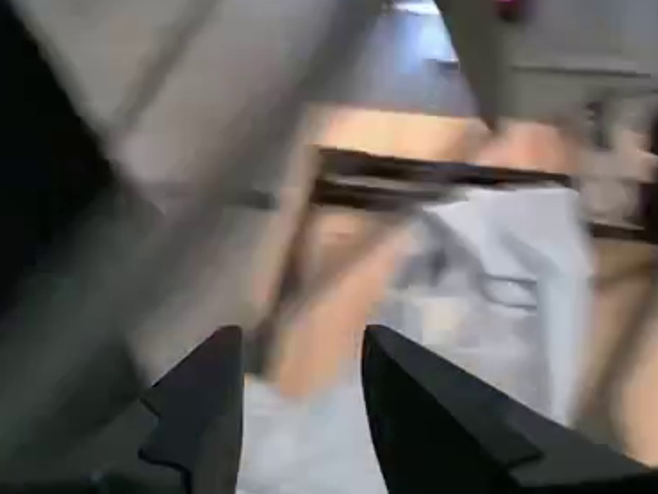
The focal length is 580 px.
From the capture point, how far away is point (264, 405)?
49.4cm

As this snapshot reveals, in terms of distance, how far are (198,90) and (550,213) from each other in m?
1.903

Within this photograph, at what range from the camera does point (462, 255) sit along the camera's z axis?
58.5 cm

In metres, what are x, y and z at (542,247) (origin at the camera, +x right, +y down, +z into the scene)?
(0.201, 0.000, 0.580)

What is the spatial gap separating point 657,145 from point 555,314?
20.5 cm

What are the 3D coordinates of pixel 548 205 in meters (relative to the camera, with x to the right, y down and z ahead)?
(0.217, -0.041, 0.610)

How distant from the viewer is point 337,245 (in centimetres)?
64.2

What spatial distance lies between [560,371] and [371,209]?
265 millimetres

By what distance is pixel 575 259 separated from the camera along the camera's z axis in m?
0.573

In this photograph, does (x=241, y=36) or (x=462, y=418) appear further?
(x=241, y=36)

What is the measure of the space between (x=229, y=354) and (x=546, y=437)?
4.5 cm

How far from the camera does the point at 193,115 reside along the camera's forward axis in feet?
7.065

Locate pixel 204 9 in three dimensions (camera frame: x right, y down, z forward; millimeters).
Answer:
(-592, -1117, 2675)

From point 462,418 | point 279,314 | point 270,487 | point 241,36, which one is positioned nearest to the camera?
point 462,418

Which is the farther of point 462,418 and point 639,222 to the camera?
point 639,222

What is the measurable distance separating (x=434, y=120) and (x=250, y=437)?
472 millimetres

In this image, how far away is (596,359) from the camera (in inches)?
21.39

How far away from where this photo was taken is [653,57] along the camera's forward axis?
6.807ft

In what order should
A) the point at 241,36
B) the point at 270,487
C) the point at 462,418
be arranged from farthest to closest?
the point at 241,36 → the point at 270,487 → the point at 462,418

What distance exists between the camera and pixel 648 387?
0.525 metres

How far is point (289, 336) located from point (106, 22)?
8.563 feet

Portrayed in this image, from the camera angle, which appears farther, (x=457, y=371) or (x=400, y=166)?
(x=400, y=166)

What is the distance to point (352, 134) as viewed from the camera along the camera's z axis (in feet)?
2.445
